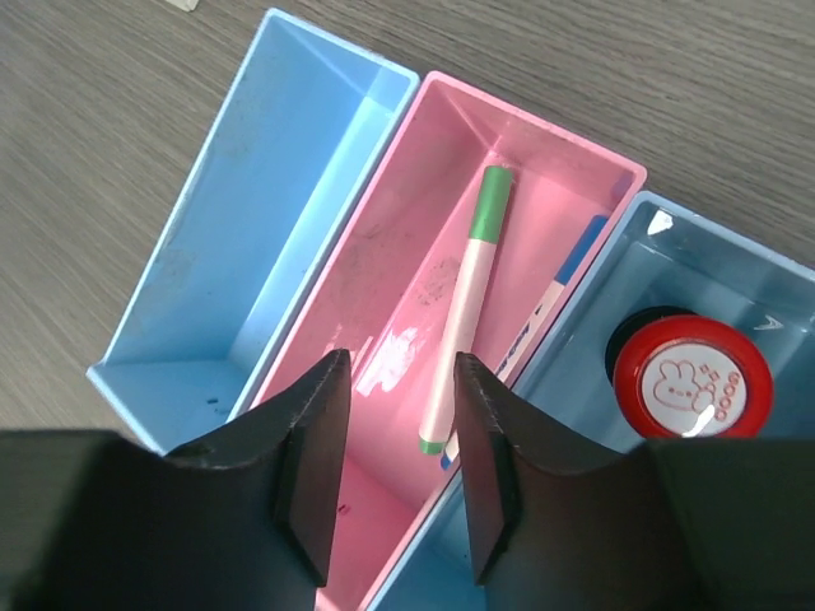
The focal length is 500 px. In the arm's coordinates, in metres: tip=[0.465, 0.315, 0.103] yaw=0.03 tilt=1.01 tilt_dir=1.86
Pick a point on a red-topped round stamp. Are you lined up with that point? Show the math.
Red-topped round stamp: at (692, 378)
Spot straight below the gripper: (468, 360)
Offset right in the picture ≈ 0.077 m
Offset up in the picture ≈ -0.002 m
Picture right, in the arm's axes = (cos(yaw), sin(yaw)) = (cos(0.03), sin(0.03)) = (1.000, 0.030)
Picture up, in the arm's axes = (-sin(yaw), cos(yaw)) = (-0.030, 1.000)
Move = offset right × picture right + offset up × picture up = 0.077 × (1.000, 0.030) + (-0.002) × (-0.030, 1.000) = (0.077, 0.000) m
Target = tip + move = (0.465, 0.315) + (0.077, 0.000) = (0.542, 0.315) m
Distance to move = √(0.077² + 0.000²) = 0.077 m
Lined up (within 0.02 m)? 0.077 ≥ 0.02, so no
